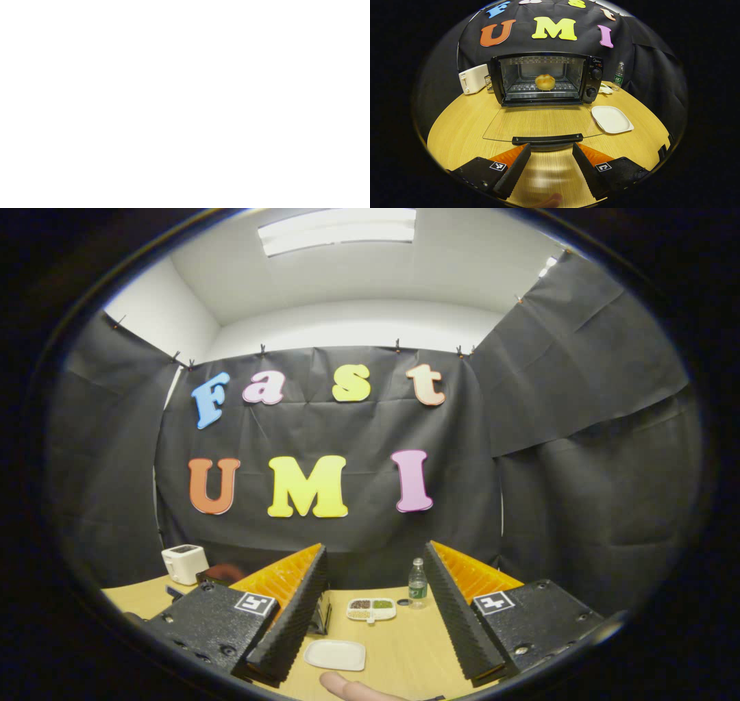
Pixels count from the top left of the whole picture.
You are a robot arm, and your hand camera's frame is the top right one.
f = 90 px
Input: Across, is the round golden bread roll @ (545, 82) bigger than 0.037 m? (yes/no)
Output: yes
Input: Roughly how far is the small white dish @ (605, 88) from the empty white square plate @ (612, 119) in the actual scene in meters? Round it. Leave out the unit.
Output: 0.25
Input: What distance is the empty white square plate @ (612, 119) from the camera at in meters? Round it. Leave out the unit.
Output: 0.24
